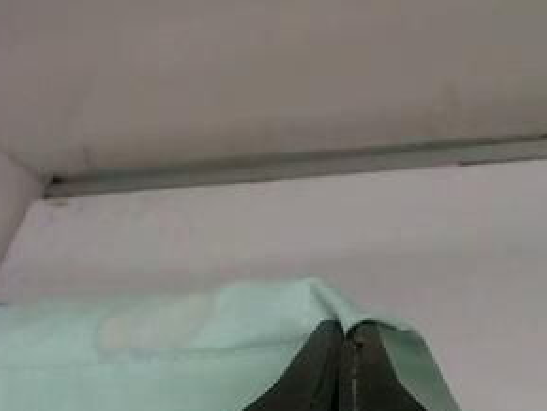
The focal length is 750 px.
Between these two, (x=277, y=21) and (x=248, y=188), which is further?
(x=248, y=188)

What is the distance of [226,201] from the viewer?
860 millimetres

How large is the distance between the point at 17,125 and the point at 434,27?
1.820ft

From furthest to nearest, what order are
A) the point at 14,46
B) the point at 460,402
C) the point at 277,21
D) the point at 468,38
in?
the point at 14,46, the point at 277,21, the point at 468,38, the point at 460,402

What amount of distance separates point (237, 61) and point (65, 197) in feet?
1.226

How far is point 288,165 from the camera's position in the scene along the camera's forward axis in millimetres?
845

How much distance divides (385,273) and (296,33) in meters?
0.236

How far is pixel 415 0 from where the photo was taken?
0.618 m

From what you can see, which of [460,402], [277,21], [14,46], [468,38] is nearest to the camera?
[460,402]

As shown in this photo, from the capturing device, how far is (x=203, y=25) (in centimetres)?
71.5

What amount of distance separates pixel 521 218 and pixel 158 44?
1.273ft

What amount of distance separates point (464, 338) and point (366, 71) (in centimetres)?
26.5

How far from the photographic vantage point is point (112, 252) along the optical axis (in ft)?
2.962

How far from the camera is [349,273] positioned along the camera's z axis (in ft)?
2.359

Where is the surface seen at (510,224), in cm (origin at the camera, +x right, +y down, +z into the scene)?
(21.5, 1.7, 66.1)

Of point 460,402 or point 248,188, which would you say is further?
point 248,188

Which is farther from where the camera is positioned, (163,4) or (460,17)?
(163,4)

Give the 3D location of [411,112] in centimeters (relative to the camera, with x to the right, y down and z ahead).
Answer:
(13.8, -9.2, 74.0)

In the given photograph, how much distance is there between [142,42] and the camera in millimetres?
761

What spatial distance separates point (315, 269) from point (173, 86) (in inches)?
9.70

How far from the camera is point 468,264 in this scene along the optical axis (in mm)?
659

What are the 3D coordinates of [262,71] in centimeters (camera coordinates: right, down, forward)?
(-0.9, -13.2, 74.8)

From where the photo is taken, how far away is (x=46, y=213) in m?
1.011
